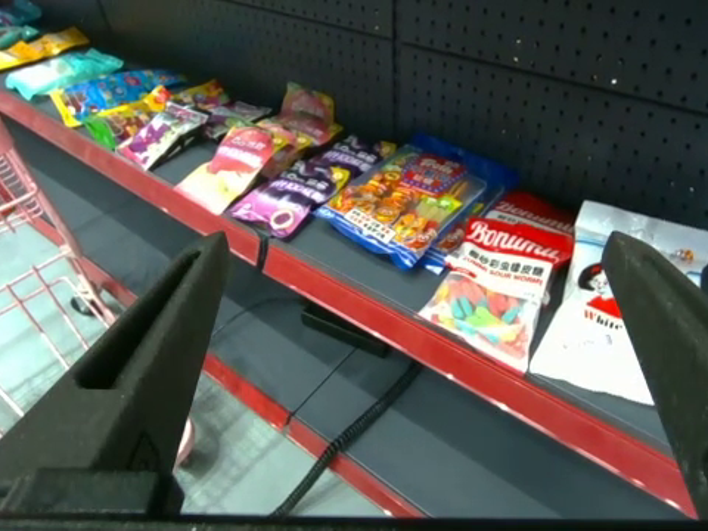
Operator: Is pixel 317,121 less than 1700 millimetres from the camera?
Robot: Yep
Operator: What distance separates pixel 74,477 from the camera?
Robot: 65 millimetres
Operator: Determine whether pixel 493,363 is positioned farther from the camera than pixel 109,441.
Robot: Yep
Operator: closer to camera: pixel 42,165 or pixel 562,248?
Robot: Pixel 562,248
